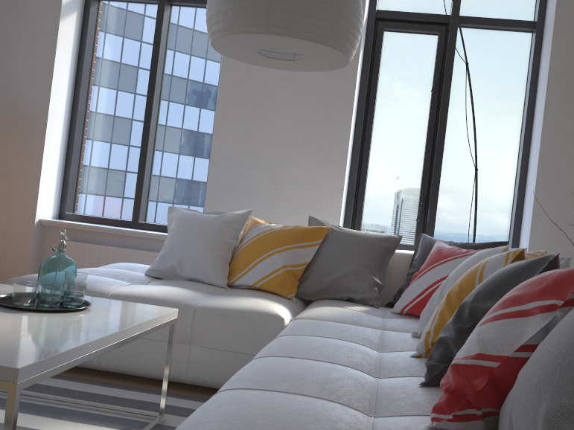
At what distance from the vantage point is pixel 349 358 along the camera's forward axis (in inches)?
82.2

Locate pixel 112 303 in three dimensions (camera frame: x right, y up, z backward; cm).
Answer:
(-66, -33, -252)

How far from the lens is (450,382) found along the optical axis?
146cm

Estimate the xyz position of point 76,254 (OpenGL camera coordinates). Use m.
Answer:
(-1.59, -0.30, -5.04)

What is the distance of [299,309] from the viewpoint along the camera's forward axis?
3.37 metres

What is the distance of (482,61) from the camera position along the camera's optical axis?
197 inches

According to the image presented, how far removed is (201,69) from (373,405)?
13.6 ft

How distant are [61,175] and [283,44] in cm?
350

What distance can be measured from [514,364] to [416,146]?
3.82 m

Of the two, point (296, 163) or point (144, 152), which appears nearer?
point (296, 163)

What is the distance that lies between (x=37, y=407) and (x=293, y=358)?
115cm

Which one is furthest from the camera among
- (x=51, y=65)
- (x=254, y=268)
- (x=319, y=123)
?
(x=51, y=65)

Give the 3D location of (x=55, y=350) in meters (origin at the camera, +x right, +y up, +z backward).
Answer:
(-0.59, -0.34, -1.69)

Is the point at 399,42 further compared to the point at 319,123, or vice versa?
the point at 399,42

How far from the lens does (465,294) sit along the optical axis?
2.18 meters

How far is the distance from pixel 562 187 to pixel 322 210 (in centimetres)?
165

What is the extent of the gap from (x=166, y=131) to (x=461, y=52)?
2412mm

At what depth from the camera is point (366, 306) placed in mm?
3371

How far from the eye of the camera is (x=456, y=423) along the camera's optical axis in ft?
4.60

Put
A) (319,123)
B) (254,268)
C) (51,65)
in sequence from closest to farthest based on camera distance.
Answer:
(254,268) → (319,123) → (51,65)

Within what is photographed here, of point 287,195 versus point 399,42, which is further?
point 399,42

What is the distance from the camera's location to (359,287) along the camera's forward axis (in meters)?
3.45

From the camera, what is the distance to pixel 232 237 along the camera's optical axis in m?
3.68
